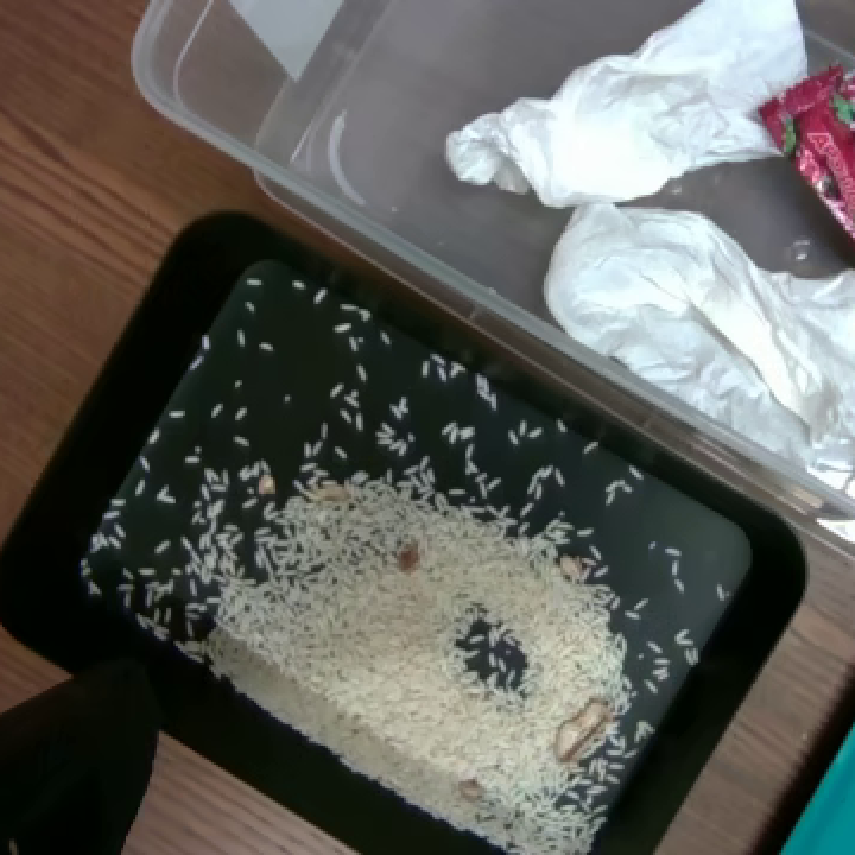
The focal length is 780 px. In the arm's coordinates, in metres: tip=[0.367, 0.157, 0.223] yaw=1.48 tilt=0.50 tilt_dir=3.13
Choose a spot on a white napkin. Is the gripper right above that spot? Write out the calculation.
White napkin: at (649, 117)
Going straight down, the gripper lands at: (550, 534)
Error right in the picture: about 0.037 m
Error up in the picture: about 0.159 m
Picture right, in the arm's axes = (cos(yaw), sin(yaw)) = (cos(1.48), sin(1.48)) = (0.091, 0.996)
Picture up, in the arm's axes = (-sin(yaw), cos(yaw)) = (-0.996, 0.091)
Move = error right * picture right + error up * picture up = 0.037 * (0.091, 0.996) + 0.159 * (-0.996, 0.091) = (-0.155, 0.051) m
Target = tip + move = (0.367, 0.157) + (-0.155, 0.051) = (0.212, 0.208) m
Distance to move = sqrt((-0.155)^2 + 0.051^2) = 0.163 m
Lined up (within 0.02 m)? 0.163 >= 0.02, so no
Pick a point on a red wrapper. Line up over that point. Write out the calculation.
Red wrapper: at (849, 119)
Going straight down, the gripper lands at: (550, 534)
Error right in the picture: about 0.109 m
Error up in the picture: about 0.156 m
Picture right, in the arm's axes = (cos(yaw), sin(yaw)) = (cos(1.48), sin(1.48)) = (0.091, 0.996)
Picture up, in the arm's axes = (-sin(yaw), cos(yaw)) = (-0.996, 0.091)
Move = error right * picture right + error up * picture up = 0.109 * (0.091, 0.996) + 0.156 * (-0.996, 0.091) = (-0.145, 0.123) m
Target = tip + move = (0.367, 0.157) + (-0.145, 0.123) = (0.222, 0.280) m
Distance to move = sqrt((-0.145)^2 + 0.123^2) = 0.190 m
Lined up already (within 0.02 m)? 0.190 >= 0.02, so no
